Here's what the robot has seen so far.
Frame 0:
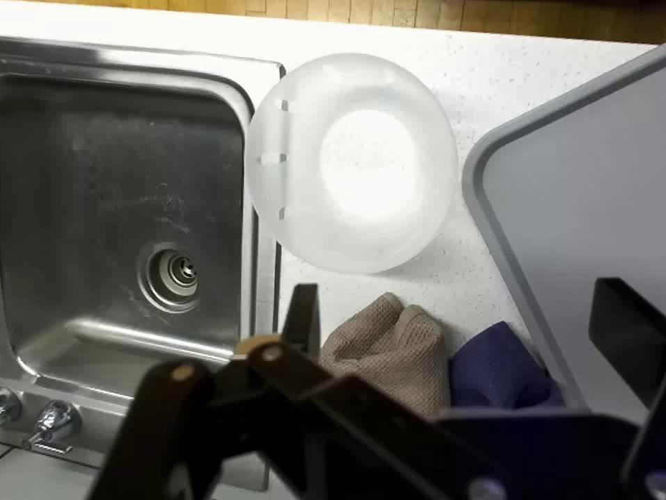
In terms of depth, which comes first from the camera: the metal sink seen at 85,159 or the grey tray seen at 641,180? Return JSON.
{"result": "grey tray"}
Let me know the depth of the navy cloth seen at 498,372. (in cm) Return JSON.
{"result_cm": 50.8}
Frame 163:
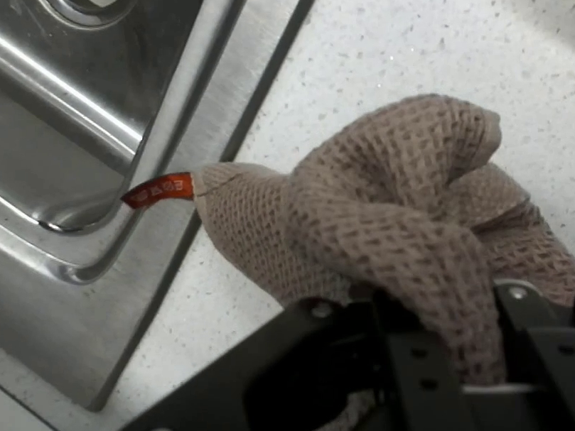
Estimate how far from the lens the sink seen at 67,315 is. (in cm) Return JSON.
{"result_cm": 33.7}
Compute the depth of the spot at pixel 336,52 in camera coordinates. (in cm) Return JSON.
{"result_cm": 23.5}
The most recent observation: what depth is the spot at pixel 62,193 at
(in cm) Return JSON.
{"result_cm": 35.5}
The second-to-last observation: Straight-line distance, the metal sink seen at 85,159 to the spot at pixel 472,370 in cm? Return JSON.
{"result_cm": 63.6}
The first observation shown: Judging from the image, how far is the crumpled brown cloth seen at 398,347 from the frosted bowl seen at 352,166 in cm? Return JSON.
{"result_cm": 20.1}
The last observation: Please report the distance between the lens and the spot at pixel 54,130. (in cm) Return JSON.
{"result_cm": 42.2}
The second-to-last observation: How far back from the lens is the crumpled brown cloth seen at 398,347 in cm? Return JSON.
{"result_cm": 54.0}
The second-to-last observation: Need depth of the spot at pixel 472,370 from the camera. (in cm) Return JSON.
{"result_cm": 51.4}
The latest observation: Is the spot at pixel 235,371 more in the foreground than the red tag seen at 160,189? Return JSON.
{"result": true}
